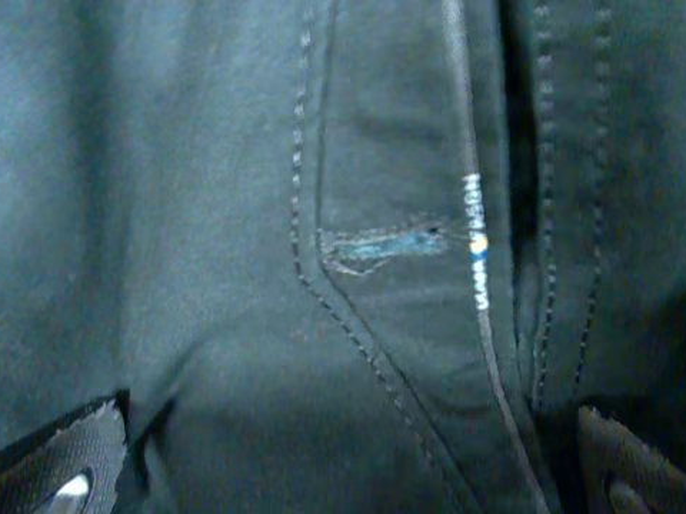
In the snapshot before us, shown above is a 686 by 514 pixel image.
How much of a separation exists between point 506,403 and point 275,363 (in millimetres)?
49

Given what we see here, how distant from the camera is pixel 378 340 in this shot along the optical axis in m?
0.10

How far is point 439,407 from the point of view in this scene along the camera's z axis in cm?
9.7

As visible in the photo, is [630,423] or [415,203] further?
[415,203]

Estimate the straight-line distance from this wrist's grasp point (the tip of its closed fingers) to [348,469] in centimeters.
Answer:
1.1

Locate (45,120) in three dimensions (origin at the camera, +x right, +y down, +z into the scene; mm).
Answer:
(-68, -31, 107)

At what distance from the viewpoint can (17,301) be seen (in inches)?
4.20

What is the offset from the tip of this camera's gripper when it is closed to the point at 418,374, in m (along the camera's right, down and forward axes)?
(0.015, -0.009, 0.002)

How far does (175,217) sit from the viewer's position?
0.339 feet

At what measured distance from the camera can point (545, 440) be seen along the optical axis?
0.10 metres

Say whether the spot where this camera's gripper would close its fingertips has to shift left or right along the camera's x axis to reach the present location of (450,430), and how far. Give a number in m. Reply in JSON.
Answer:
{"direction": "right", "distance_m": 0.022}

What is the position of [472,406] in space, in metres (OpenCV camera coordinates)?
(0.027, 0.031, 0.096)

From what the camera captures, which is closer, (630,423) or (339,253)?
(630,423)

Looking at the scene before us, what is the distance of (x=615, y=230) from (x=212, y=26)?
10.0 centimetres

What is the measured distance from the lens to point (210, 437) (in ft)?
0.33

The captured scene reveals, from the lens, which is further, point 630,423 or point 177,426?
point 177,426

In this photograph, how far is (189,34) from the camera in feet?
0.35

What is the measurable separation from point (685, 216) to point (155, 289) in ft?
0.38

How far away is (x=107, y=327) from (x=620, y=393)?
11.2 cm

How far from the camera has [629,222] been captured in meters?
0.10

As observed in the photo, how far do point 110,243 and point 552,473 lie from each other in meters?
0.11

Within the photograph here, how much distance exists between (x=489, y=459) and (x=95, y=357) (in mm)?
89

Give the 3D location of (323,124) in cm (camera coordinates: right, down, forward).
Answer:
(-0.4, -2.9, 10.2)

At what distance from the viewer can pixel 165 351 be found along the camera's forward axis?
0.330ft
